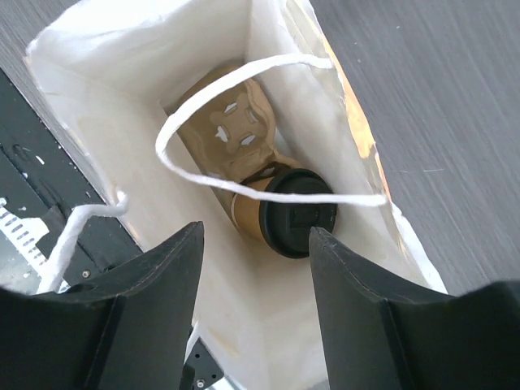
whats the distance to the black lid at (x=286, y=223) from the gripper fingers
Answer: The black lid at (x=286, y=223) is 143 millimeters away.
